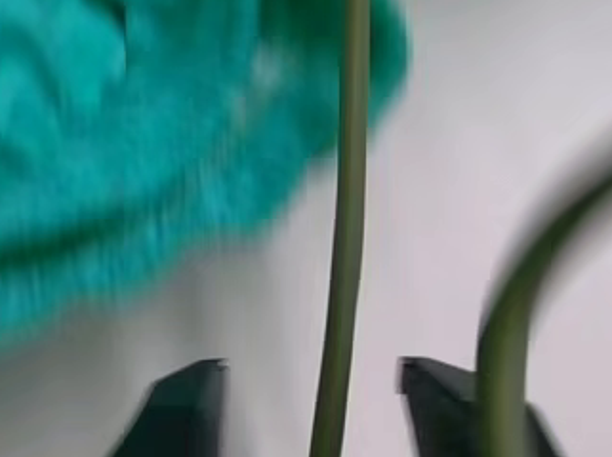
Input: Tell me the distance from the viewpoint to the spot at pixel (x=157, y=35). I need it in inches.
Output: 5.4 in
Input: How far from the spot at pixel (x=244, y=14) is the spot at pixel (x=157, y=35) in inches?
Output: 0.7 in
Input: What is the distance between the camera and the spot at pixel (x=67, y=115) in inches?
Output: 5.4 in
